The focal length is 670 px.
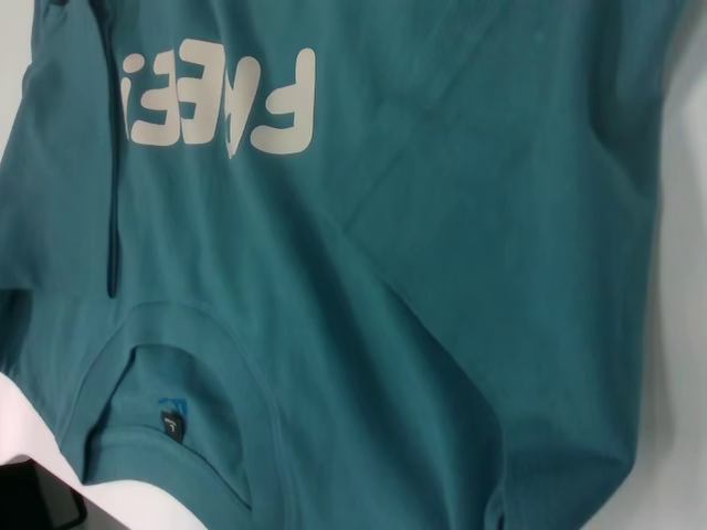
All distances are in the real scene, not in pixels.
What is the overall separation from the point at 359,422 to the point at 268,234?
0.09 metres

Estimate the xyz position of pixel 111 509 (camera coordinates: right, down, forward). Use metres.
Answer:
(-0.141, 0.137, 0.384)

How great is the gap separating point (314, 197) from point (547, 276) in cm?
11.2

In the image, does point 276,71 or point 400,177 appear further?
point 276,71

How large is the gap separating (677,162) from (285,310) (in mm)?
166

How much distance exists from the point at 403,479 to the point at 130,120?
26.6cm

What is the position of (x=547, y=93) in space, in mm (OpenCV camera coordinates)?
(62, -57, 221)

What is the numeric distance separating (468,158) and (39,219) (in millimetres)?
322

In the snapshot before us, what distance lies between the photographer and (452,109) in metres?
0.25

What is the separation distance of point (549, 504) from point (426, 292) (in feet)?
0.27

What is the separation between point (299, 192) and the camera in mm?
293

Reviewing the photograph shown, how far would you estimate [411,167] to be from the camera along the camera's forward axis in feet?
0.84

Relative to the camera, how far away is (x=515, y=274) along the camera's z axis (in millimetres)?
226

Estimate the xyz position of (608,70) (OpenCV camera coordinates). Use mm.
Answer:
(76, -61, 207)

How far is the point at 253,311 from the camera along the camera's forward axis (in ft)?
1.02

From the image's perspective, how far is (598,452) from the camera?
8.04 inches

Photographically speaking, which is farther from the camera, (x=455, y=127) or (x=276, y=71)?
(x=276, y=71)

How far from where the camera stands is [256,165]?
0.31m

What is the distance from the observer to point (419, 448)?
0.24m

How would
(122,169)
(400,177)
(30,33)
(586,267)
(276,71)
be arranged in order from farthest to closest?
(30,33)
(122,169)
(276,71)
(400,177)
(586,267)

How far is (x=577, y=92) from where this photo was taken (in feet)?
0.70

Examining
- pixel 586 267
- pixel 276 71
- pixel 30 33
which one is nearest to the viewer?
pixel 586 267

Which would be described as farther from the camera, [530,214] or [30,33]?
[30,33]
